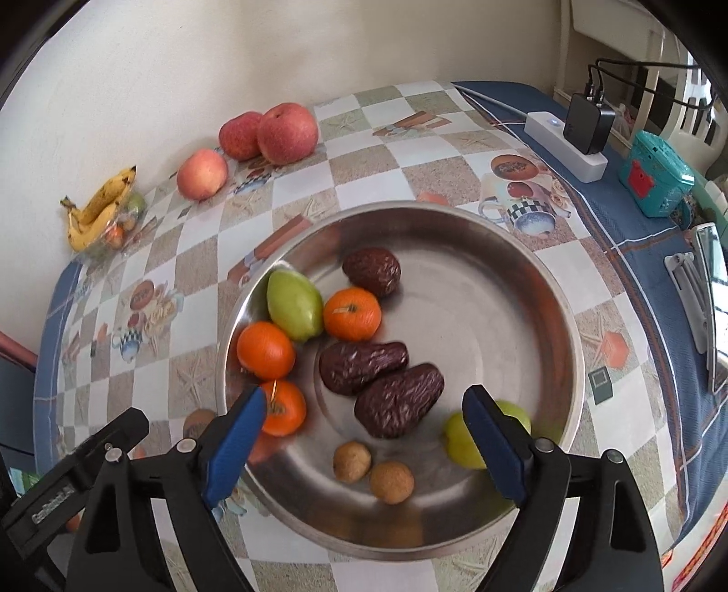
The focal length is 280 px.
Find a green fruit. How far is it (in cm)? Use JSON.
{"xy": [464, 449], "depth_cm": 12.2}
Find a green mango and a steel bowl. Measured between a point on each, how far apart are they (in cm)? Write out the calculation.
Green mango: pixel (294, 305), depth: about 17.3 cm
Steel bowl: pixel (523, 292), depth: about 16.4 cm
Gap across the image: about 15.1 cm
Depth gap = 17.3 - 16.4 = 0.9 cm
Distance = sqrt(gap across the image^2 + depth gap^2) = sqrt(15.1^2 + 0.9^2) = 15.1 cm
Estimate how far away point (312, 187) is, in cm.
25.6
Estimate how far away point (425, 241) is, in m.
0.200
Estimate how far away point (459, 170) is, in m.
0.228
